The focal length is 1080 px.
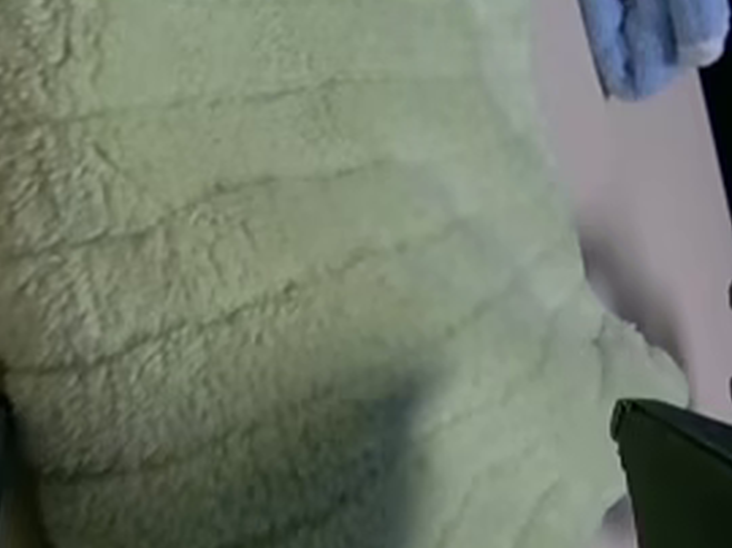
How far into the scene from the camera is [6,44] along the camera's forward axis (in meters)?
0.109

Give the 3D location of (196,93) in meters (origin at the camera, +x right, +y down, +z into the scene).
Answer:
(-0.020, -0.021, 0.125)

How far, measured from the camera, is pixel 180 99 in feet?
0.402

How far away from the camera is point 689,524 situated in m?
0.108

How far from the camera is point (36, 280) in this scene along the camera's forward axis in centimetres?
11.1

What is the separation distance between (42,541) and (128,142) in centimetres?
5.0

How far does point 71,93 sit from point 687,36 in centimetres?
37.6

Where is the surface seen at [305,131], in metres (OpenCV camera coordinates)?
(-0.008, -0.018, 0.140)

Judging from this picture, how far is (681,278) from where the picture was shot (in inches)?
21.81

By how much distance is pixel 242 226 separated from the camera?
12.4cm

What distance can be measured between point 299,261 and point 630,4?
0.360 m

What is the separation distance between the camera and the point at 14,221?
11.1 centimetres

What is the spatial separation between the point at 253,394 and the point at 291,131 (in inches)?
1.44

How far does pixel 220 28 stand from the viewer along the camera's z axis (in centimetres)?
13.1

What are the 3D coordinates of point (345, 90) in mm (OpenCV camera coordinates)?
(-3, -26, 152)

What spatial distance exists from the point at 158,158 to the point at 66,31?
0.056 feet

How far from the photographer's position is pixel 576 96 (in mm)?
420

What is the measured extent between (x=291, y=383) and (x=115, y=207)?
3.0 cm
